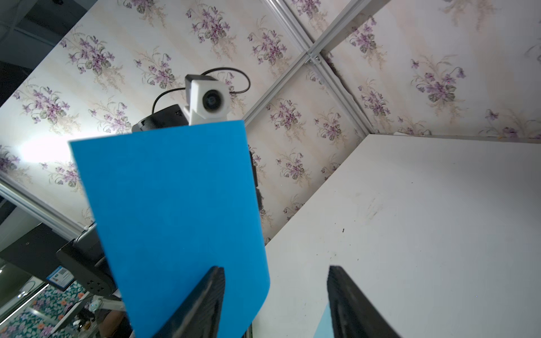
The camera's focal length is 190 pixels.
- Is the bright blue paper located at (x=170, y=188) on the gripper's right or left side?
= left
- How deep is the bright blue paper located at (x=170, y=188) relative to the fingertips, in the gripper's pointing direction in centimetres?
= 0.9
